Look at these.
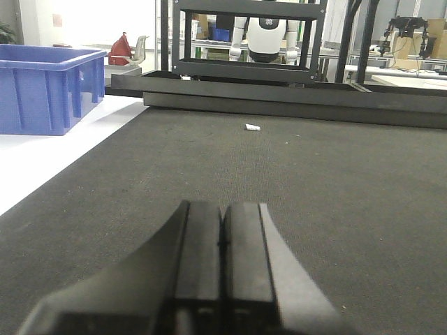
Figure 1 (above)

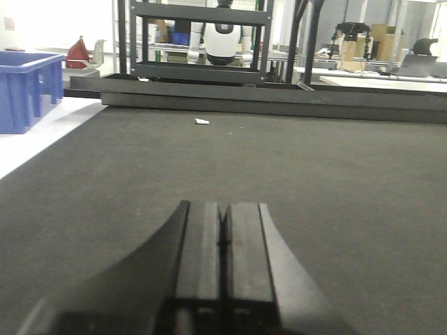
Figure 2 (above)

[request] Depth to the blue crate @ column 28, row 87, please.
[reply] 0.838 m
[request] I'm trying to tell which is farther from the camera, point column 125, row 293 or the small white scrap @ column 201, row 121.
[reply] The small white scrap @ column 201, row 121
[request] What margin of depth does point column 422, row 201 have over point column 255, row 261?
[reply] 0.432 m
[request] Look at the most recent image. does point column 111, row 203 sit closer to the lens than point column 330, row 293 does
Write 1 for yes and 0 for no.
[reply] 0
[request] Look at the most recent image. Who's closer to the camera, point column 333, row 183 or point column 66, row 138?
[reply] Point column 333, row 183
